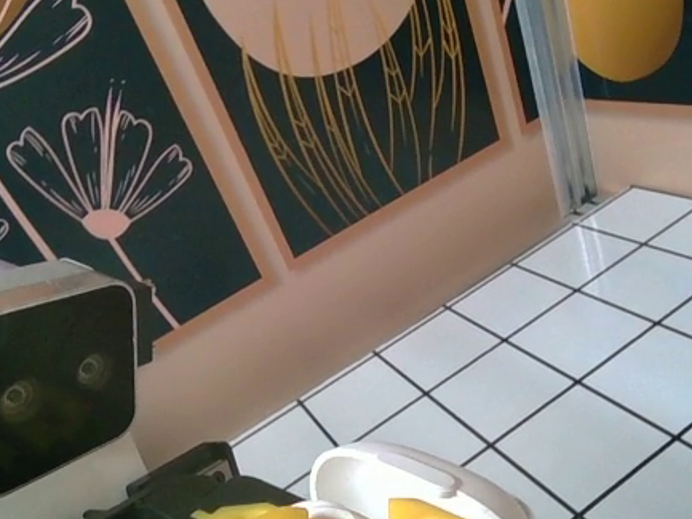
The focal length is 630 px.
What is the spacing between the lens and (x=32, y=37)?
0.552 meters

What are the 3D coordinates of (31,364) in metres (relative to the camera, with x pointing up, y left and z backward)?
(-0.022, 0.065, -0.127)

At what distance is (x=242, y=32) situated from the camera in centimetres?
63.6

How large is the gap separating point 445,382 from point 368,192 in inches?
9.72

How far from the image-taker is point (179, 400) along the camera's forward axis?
69.2 centimetres

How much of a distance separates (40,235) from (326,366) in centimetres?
32.8

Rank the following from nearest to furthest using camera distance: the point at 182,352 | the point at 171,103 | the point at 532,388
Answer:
the point at 532,388 < the point at 171,103 < the point at 182,352

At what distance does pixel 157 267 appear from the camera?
0.651 meters

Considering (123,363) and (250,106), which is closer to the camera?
(123,363)

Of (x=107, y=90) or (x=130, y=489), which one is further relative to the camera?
(x=107, y=90)

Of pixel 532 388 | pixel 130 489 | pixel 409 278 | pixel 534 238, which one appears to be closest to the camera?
pixel 130 489

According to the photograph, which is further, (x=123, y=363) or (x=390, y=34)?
(x=390, y=34)

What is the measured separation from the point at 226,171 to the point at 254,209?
0.052 m

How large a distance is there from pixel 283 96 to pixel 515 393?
0.379m

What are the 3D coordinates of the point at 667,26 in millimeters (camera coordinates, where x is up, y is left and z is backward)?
(239, -331, -670)

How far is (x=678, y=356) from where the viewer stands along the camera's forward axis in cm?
53.8

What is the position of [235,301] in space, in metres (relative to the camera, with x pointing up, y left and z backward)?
(-0.047, 0.123, -0.698)

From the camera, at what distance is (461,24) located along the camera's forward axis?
746 mm

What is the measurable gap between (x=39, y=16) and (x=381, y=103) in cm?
35.1

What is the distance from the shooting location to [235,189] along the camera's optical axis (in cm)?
67.1

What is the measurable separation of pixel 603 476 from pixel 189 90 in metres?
0.502

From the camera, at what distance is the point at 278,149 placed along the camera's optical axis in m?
0.682

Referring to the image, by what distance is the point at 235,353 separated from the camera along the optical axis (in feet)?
2.334
